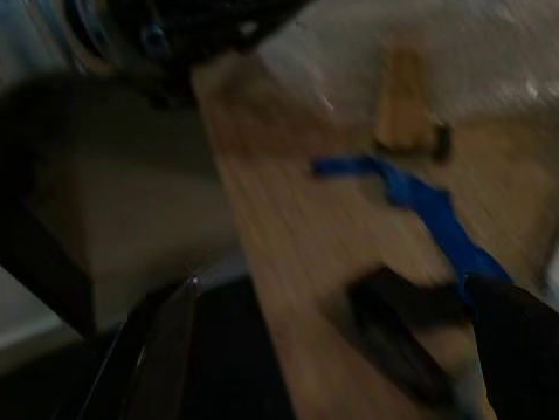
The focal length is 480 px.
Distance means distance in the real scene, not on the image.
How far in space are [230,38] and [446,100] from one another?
0.20 metres

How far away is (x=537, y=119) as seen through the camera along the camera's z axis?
325 mm

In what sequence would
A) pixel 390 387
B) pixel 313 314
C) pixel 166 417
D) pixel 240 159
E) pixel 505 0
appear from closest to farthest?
pixel 166 417, pixel 390 387, pixel 313 314, pixel 505 0, pixel 240 159

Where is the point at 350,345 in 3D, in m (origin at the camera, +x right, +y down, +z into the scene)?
(0.037, 0.070, 0.244)

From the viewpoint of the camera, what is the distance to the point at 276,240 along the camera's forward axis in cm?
30.2

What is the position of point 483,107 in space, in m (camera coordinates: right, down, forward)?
(0.143, -0.072, 0.330)

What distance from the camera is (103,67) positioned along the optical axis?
0.23 m

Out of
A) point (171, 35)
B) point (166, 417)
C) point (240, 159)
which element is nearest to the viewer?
point (166, 417)

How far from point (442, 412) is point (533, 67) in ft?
0.75

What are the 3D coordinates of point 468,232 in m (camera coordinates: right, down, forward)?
(0.112, 0.013, 0.276)

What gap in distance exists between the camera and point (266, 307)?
0.27 m

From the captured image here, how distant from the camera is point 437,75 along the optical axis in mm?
332

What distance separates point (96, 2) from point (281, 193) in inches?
6.49

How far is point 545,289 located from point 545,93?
15.3 centimetres

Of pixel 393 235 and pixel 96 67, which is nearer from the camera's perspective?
pixel 96 67

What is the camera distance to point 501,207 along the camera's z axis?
0.28 meters

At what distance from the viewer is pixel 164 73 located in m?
0.23

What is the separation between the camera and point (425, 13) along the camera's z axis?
1.063 ft

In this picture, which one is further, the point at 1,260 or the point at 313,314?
the point at 1,260

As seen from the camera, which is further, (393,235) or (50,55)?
(393,235)

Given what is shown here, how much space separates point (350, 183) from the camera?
323 mm

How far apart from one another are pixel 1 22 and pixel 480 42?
28.1cm

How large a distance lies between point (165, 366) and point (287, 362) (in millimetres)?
170
